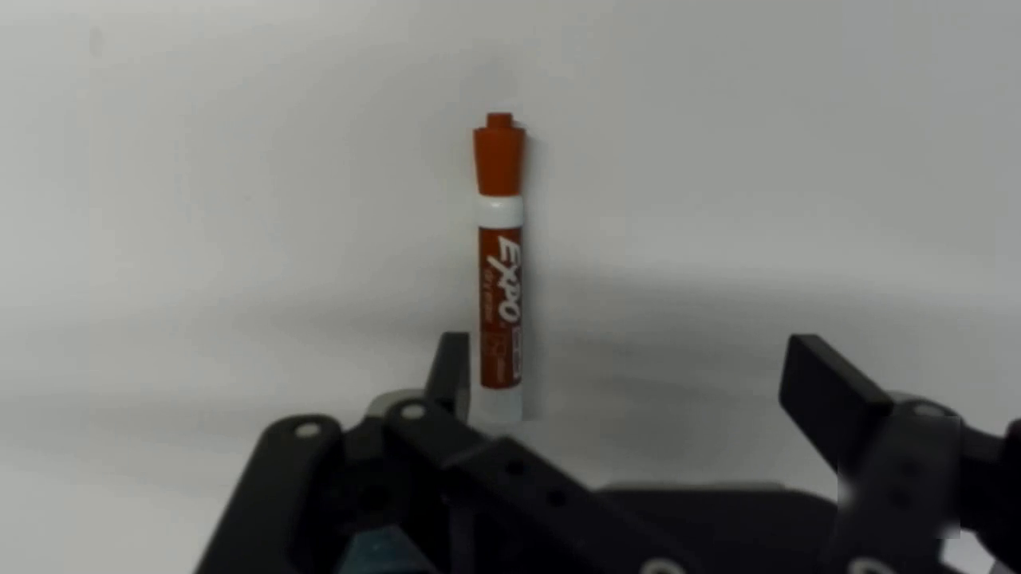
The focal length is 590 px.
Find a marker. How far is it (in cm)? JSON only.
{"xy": [501, 136], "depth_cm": 19.1}
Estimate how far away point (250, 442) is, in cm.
23.1
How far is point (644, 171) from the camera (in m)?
0.217
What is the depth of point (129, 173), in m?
0.194
